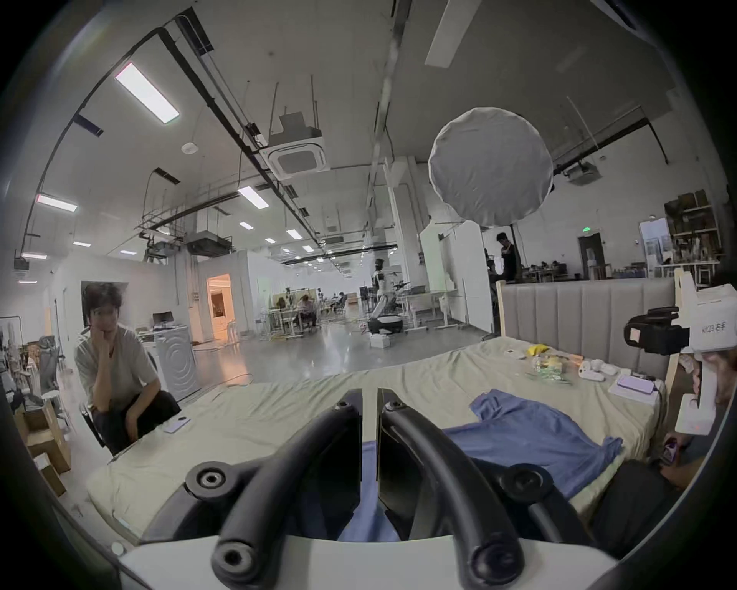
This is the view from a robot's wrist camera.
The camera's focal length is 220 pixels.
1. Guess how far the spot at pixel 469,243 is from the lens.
Maybe 122.4 in.
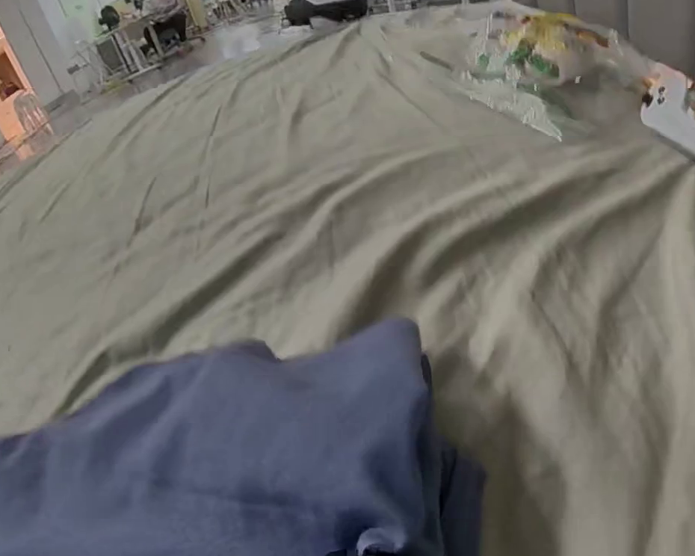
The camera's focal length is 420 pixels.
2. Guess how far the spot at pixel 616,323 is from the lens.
Maybe 7.2 in.
